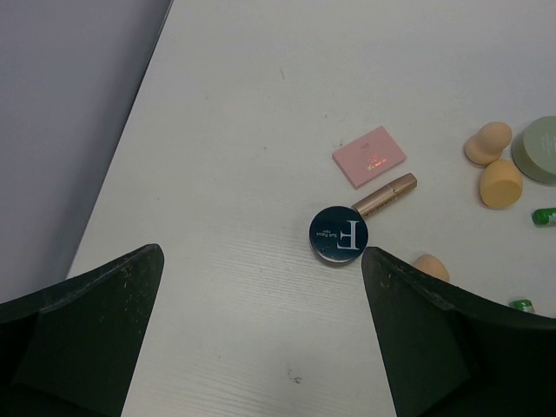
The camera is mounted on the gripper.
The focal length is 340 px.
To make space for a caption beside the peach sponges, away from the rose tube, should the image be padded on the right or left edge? right
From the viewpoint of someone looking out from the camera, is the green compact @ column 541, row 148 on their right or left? right
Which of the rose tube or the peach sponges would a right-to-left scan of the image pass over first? the peach sponges
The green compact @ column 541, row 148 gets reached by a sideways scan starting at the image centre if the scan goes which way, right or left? right
